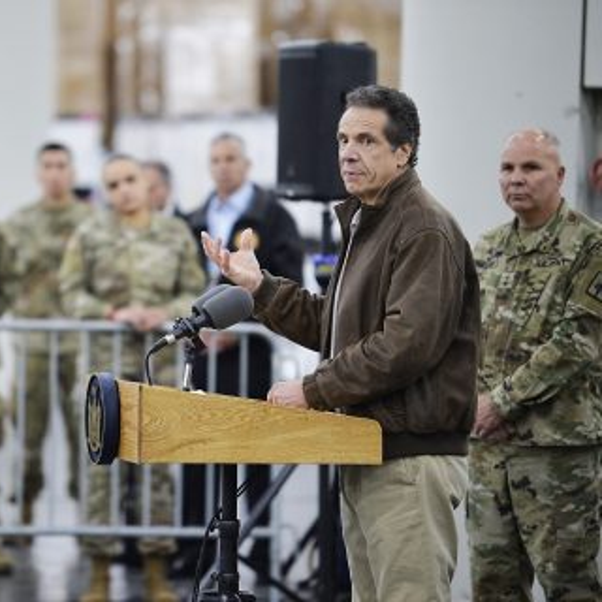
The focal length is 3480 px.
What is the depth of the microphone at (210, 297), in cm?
1026.6
